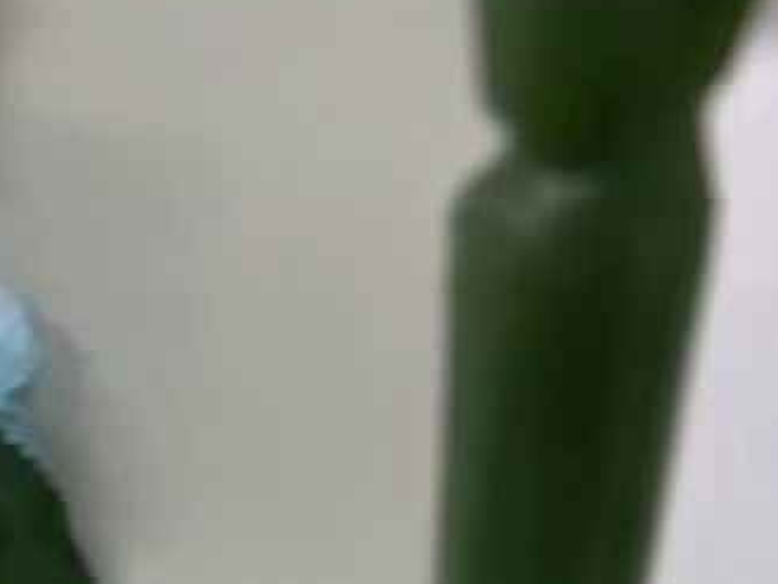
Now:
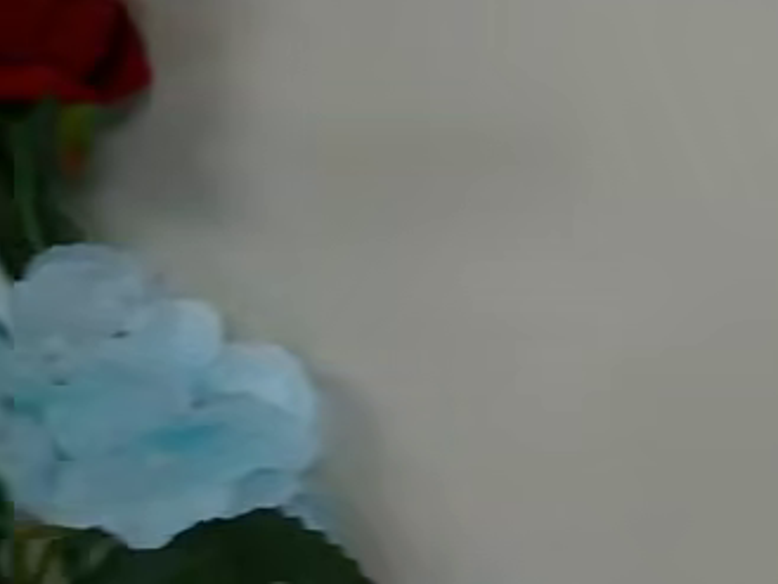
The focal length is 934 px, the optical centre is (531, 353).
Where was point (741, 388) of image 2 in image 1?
[366, 354]
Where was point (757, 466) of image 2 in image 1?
[373, 416]
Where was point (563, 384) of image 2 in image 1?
[233, 340]
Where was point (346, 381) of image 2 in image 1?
[62, 325]
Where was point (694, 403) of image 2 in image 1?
[330, 363]
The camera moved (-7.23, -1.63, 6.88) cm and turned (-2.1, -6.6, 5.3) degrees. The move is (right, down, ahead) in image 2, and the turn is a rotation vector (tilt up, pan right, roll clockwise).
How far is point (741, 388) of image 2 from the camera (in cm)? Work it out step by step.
Same point in image 1: (366, 354)
Lens distortion: small
With the camera's turn undone = (366, 354) rotated by (2.1, 6.6, -5.3) degrees = (474, 330)
Shift in x = 474 - 741 = -267 px
Pixels from centre = 474 - 531 = -57 px
Depth = (focal length · move right - pixels from centre · move ahead) / shift = (934 · (-7.23) - (-57) · 6.88) / (-267) = (-6752.82 - (-392.16)) / (-267) = -6360.66 / (-267) = 23.8 cm
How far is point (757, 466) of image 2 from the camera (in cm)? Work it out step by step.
Same point in image 1: (373, 416)
Lens distortion: small
With the camera's turn undone = (373, 416) rotated by (2.1, 6.6, -5.3) degrees = (487, 390)
Shift in x = 487 - 757 = -270 px
Pixels from centre = 487 - 531 = -44 px
Depth = (focal length · move right - pixels from centre · move ahead) / shift = (934 · (-7.23) - (-44) · 6.88) / (-270) = (-6752.82 - (-302.72)) / (-270) = -6450.1 / (-270) = 23.9 cm
